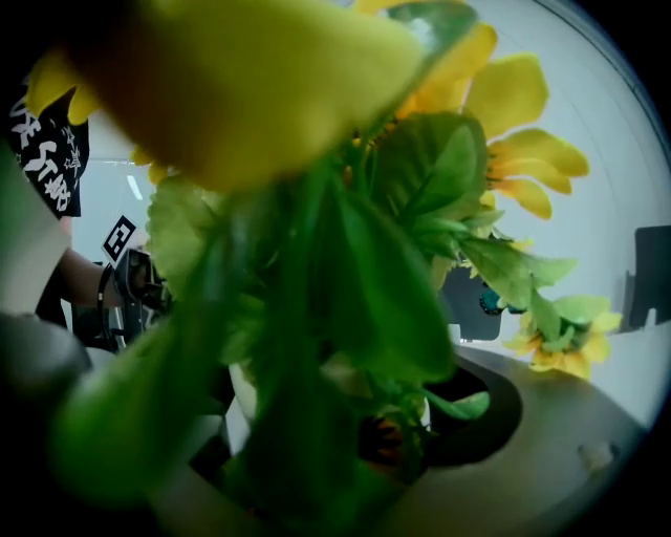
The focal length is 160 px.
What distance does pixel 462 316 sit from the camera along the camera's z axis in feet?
1.023

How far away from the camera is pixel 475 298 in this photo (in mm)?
295

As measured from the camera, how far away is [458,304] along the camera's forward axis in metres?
0.321
